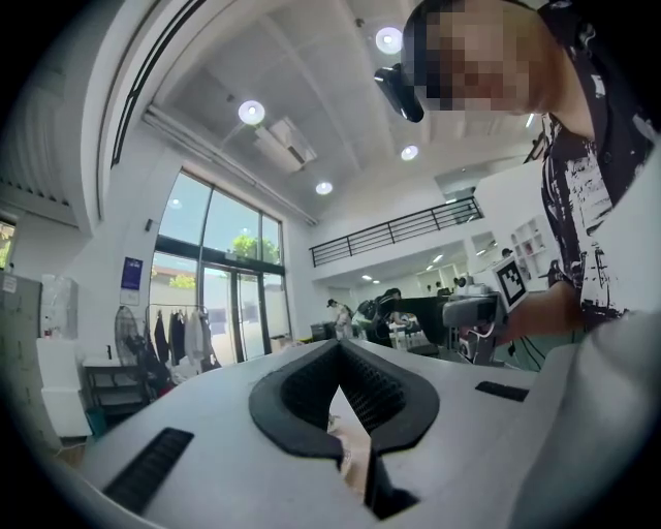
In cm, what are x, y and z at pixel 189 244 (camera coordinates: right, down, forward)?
(-298.8, -40.6, 254.2)

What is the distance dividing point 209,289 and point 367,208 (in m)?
5.552

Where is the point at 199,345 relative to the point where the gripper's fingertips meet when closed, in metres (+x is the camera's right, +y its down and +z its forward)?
(-2.111, 1.229, 1.727)

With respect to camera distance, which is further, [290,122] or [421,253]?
[421,253]

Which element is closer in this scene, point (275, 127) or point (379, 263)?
point (275, 127)

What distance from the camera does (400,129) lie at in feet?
13.807

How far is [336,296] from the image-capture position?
7.599 m

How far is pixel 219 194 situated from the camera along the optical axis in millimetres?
3498

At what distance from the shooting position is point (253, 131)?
328.7 cm

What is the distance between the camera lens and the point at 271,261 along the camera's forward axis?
4.777 meters

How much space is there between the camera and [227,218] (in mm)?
3638

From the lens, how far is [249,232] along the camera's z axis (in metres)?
4.243

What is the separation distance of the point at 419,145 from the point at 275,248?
6853mm

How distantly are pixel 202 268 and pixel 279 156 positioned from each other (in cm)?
344.0

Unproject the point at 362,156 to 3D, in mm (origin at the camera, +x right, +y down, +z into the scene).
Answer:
(1048, -4057, 5175)

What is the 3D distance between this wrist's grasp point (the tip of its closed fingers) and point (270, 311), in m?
4.588

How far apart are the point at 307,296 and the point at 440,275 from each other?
787.9cm

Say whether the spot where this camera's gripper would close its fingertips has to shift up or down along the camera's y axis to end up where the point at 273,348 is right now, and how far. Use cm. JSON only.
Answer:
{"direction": "down", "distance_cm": 211.7}

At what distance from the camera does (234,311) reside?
10.521ft

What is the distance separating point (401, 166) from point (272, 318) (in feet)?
23.199

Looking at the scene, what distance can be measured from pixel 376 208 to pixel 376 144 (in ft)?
7.842

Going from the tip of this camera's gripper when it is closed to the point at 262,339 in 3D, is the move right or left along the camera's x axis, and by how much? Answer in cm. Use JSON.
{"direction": "left", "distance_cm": 185.7}

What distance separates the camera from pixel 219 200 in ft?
11.407

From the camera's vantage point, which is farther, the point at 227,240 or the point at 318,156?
the point at 318,156

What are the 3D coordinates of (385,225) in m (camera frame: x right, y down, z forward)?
(1.835, -1.362, 5.329)
